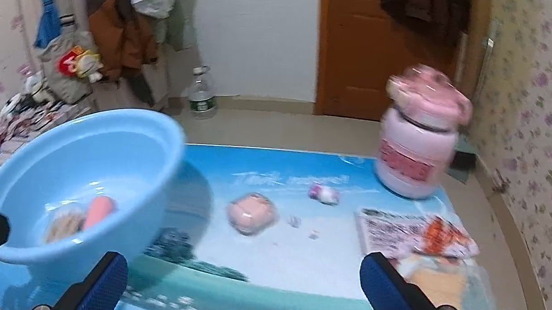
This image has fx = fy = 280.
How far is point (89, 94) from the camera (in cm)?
105.8
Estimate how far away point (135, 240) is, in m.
0.237
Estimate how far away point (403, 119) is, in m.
0.287
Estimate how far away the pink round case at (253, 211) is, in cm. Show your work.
Real size ~ 4.9 cm
Opposite edges: (232, 226), (270, 201)
Size in pixels = sqrt((270 - 232)**2 + (226 - 201)**2) = 45 px
Depth = focal length * real size / size in pixels = 280 * 4.9 / 45 = 30.5 cm
